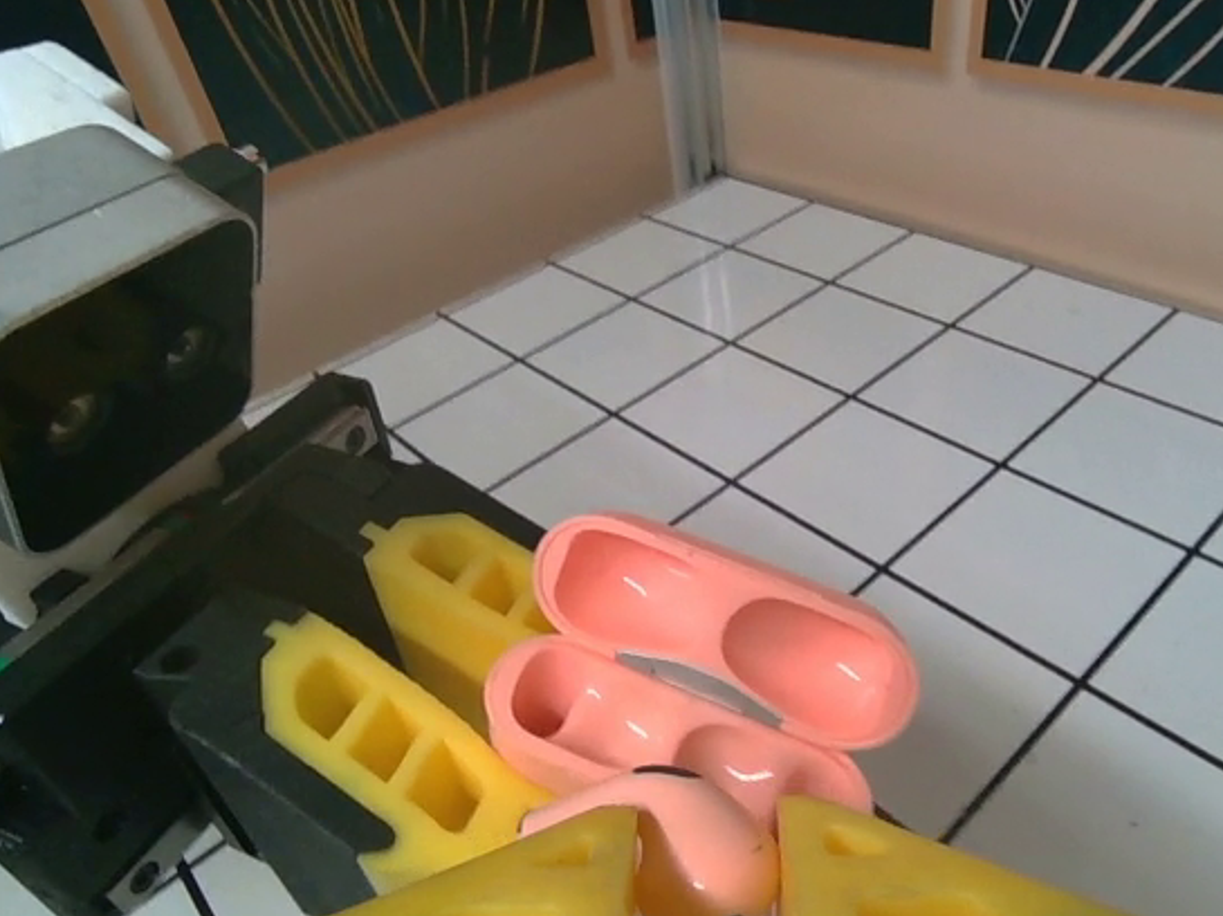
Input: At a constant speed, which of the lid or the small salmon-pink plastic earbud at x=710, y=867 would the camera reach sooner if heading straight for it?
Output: the small salmon-pink plastic earbud
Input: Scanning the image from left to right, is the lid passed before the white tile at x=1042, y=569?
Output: yes
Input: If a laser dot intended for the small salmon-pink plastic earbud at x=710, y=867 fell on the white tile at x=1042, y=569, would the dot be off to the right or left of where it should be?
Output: right
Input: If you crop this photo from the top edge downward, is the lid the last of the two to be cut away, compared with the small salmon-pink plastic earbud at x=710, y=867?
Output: no
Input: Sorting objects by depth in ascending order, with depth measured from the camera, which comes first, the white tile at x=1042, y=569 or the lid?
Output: the lid
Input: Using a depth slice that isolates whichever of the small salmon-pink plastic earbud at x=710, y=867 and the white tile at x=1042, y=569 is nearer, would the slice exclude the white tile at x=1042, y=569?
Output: yes
